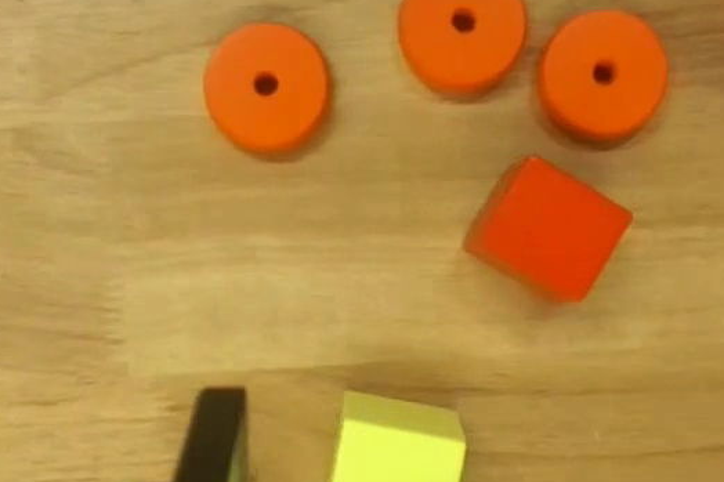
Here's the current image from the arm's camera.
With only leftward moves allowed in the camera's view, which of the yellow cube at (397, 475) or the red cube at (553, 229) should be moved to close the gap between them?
the red cube
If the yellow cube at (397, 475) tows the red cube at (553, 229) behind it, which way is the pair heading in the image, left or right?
left
